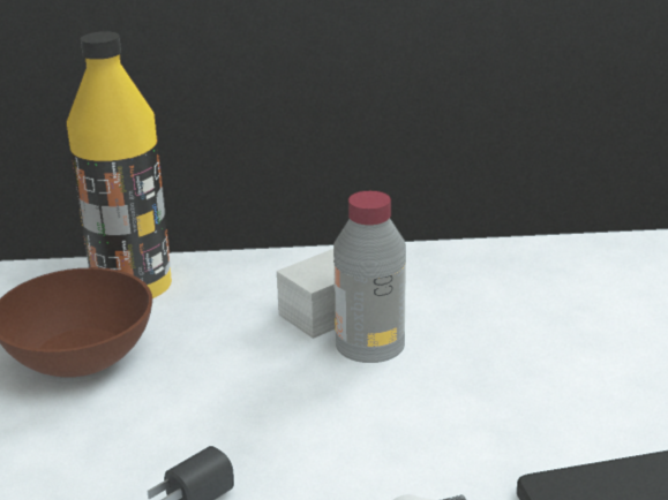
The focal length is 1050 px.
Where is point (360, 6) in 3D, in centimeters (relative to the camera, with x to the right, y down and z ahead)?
(3.0, -27.4, 118.9)

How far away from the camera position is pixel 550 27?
1215 mm

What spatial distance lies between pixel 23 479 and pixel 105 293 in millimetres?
199

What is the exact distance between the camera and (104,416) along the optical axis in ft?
2.433

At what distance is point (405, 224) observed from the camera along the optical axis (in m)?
1.322

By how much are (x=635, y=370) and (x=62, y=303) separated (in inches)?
17.55

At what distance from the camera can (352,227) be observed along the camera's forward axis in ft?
2.498

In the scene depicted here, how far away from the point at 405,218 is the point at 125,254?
532 mm

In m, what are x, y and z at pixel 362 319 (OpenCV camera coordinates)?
(0.021, 0.052, 0.778)

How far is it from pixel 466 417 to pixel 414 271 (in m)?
0.210

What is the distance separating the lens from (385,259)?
2.484ft

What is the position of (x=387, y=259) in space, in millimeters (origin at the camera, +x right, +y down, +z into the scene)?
(38, 7, 757)

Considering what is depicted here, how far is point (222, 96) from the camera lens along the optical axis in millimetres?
1227

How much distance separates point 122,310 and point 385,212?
0.233 m

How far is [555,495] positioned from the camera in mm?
646

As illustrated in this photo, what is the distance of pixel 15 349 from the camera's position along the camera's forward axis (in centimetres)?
74.5

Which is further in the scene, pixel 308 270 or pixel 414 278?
pixel 414 278

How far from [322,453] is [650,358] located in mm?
265

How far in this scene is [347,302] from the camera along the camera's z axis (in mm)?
777
